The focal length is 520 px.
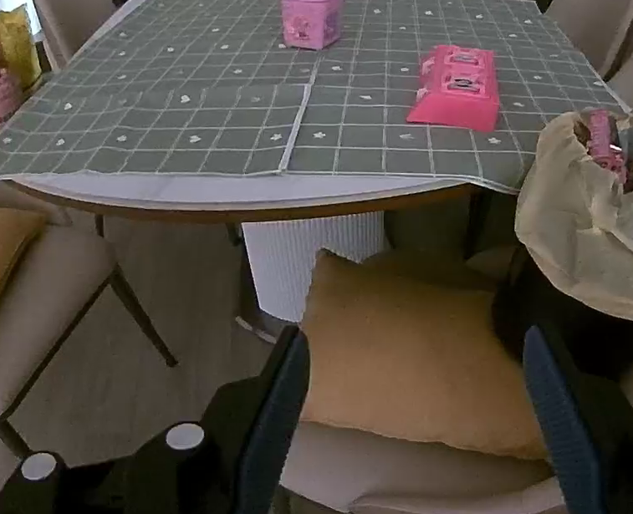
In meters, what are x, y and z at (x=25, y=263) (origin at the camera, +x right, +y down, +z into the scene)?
(-0.587, 0.025, 0.912)

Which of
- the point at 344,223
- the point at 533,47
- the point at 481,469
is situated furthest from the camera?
the point at 344,223

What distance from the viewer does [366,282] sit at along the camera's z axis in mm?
680

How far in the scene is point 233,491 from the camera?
0.255 feet

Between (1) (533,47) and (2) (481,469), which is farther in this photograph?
(1) (533,47)

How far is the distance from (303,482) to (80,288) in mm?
578

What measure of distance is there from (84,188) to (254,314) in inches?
34.65

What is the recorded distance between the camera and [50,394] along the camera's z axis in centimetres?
119.1

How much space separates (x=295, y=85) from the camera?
0.657 m

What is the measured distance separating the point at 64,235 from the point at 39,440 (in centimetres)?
53.3

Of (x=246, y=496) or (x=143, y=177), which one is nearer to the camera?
(x=246, y=496)

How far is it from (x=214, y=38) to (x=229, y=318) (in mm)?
764

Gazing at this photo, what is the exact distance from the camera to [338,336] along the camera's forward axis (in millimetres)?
611

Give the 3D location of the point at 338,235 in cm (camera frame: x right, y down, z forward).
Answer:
(4.6, -4.7, 109.9)

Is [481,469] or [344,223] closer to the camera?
[481,469]

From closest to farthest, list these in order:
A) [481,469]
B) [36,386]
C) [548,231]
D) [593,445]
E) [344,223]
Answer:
1. [593,445]
2. [548,231]
3. [481,469]
4. [344,223]
5. [36,386]

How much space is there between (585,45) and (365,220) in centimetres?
87.6

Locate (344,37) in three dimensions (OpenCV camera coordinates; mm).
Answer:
(36, -357, 785)

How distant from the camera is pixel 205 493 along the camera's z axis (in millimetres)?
78

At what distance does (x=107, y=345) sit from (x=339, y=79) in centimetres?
100.4

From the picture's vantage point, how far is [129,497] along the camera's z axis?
0.074 m

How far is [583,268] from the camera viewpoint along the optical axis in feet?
1.330

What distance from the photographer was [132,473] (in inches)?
3.09
